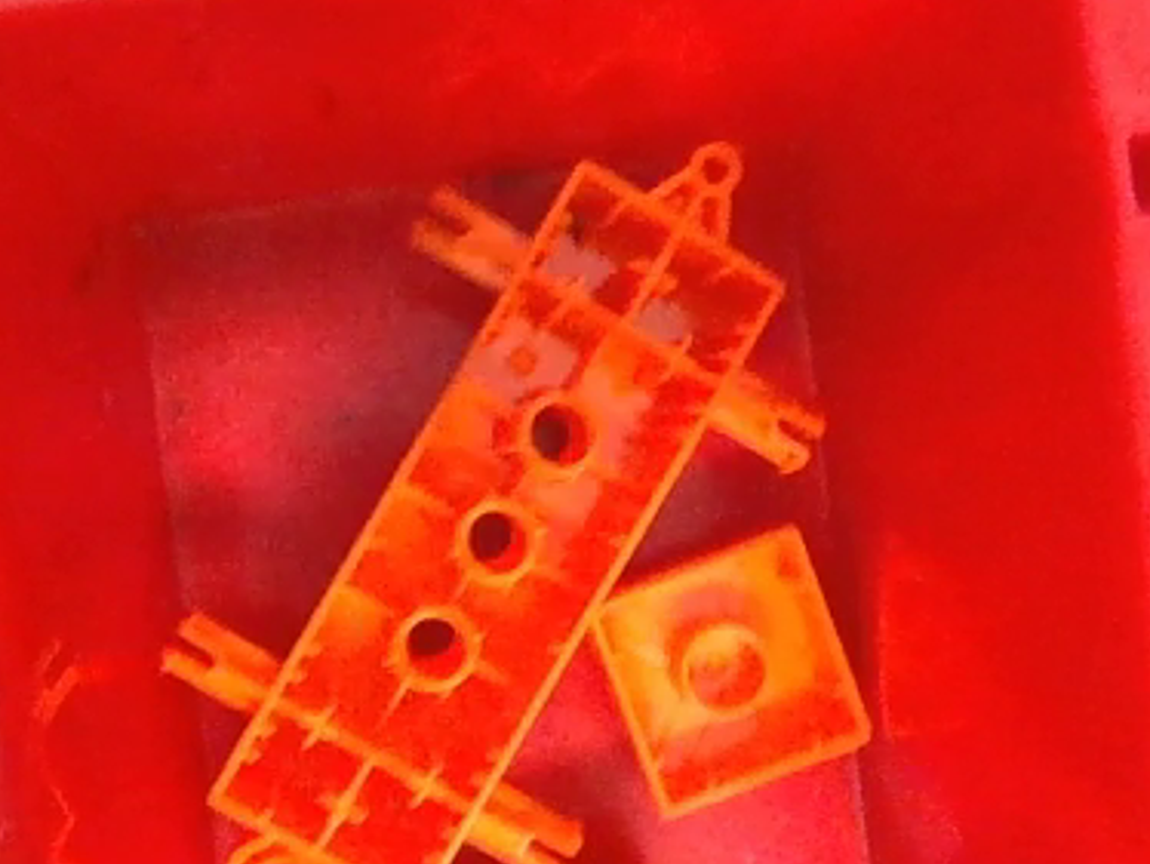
In the wrist camera's frame, what's the left/right, up/down and forward/back translation from the square one-stud brick at <727, 665> to the long holed plate at <499, 536>? (Unit: centimeters) Count right and down and forward as positive.
-3.3, -1.8, -0.9
is the square one-stud brick at <727, 665> too wide for a gripper opening of 2 cm? (Y/N)
Y
